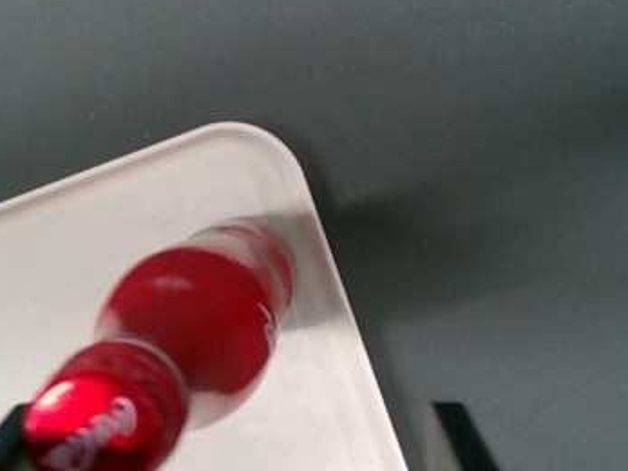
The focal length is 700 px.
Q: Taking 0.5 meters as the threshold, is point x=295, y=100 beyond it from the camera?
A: No.
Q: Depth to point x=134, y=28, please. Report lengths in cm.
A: 30.2 centimeters.
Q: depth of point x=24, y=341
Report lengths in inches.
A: 12.5 inches.
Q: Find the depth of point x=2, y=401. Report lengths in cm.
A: 32.2 centimeters.
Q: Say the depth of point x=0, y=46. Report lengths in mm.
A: 306 millimeters.
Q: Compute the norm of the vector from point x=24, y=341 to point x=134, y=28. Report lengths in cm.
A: 15.2 centimeters.
